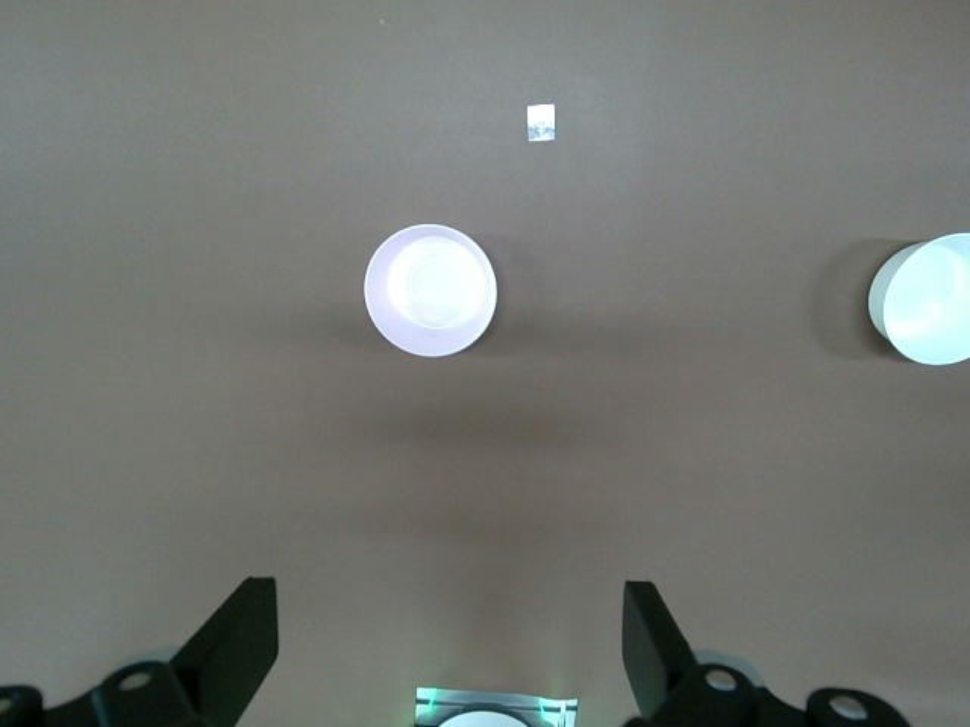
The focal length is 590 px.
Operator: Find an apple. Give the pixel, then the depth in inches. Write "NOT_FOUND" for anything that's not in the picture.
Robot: NOT_FOUND
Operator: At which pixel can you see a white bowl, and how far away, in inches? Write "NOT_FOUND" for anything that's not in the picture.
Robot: (925, 299), 21.7 in
